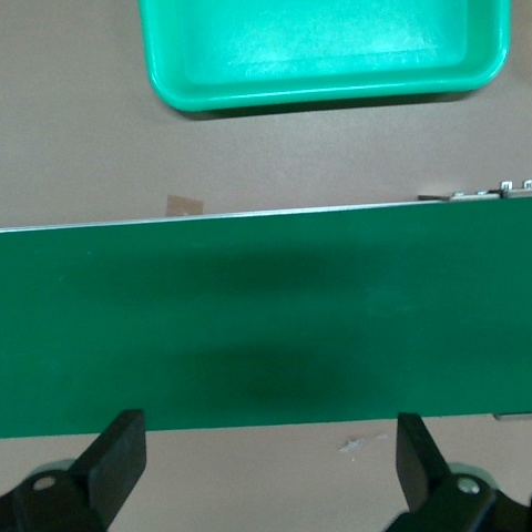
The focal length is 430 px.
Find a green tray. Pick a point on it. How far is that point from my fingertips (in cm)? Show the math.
Where the fingertips would meet: at (275, 424), depth ~ 16.4 cm
Green tray: at (217, 54), depth ~ 31.9 cm
Ahead = object depth - fingertip depth = 31.9 - 16.4 = 15.5 cm
Right of the fingertips ~ -5.3 cm
Down from the fingertips ~ -21.9 cm
Total distance = sqrt(ahead**2 + right**2 + down**2) = sqrt(15.5**2 + (-5.3)**2 + (-21.9)**2) = 27.3 cm
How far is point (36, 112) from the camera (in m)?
0.331
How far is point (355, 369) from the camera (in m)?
0.293
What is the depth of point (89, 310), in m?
0.288
